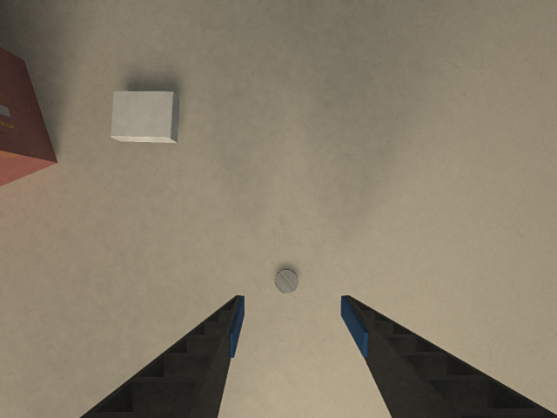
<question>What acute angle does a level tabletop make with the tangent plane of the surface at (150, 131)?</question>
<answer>About 0°</answer>
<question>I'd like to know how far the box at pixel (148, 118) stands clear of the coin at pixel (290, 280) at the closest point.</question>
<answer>About 13.5 centimeters</answer>
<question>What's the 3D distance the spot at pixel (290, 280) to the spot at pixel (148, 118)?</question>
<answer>About 17.0 centimeters</answer>
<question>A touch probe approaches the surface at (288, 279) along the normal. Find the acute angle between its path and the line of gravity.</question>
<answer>About 0°</answer>
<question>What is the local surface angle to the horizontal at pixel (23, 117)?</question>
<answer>About 90°</answer>
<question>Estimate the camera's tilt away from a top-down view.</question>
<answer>About 4°</answer>
